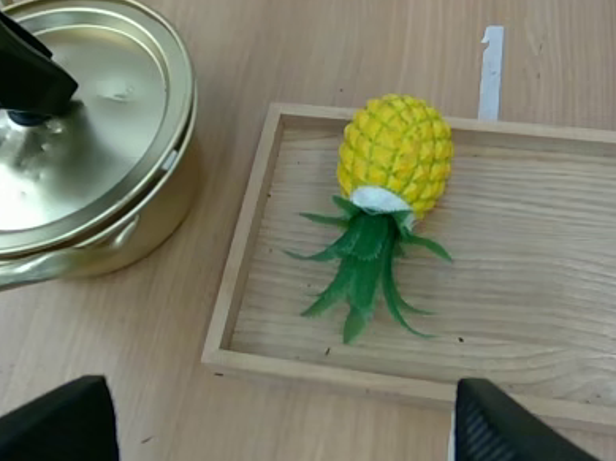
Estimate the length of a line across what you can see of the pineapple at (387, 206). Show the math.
Real span ≈ 12.5 cm
Edges: (344, 330), (424, 102)
Span in the image = √((424 − 344)² + (330 − 102)²) = 242 px
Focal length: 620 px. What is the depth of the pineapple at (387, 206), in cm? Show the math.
Distance from the camera = focal length × real span ÷ span in the image = 620 × 12.5 ÷ 242 = 32.0 cm
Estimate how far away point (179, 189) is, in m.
0.34
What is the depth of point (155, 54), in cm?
33.5
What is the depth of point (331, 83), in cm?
40.2
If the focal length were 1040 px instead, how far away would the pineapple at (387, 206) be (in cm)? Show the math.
Distance from the camera = focal length × real span ÷ span in the image = 1040 × 12.5 ÷ 242 = 53.7 cm
